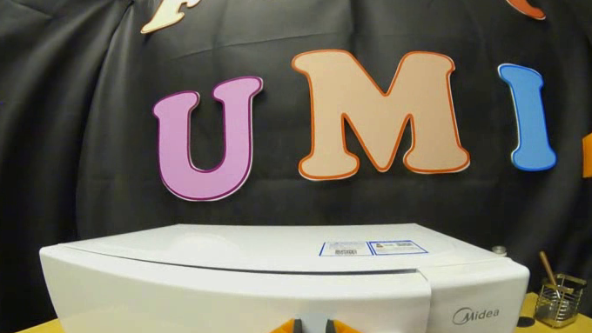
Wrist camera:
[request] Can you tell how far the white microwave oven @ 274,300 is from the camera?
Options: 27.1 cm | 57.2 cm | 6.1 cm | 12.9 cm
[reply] 12.9 cm
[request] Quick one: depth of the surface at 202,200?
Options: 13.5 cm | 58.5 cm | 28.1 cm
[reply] 58.5 cm
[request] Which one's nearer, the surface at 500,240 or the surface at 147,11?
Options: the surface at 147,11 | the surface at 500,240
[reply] the surface at 500,240
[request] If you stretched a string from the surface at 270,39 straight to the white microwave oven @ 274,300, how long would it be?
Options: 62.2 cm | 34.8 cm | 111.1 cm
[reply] 62.2 cm
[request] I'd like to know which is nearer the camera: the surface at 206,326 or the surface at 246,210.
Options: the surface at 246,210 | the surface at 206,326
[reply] the surface at 206,326
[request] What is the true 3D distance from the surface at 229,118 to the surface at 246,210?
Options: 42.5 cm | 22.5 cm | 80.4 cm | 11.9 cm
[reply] 22.5 cm
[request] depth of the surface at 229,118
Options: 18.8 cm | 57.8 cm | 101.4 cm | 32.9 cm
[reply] 57.8 cm
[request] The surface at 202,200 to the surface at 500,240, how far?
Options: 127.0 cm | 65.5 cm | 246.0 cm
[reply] 65.5 cm
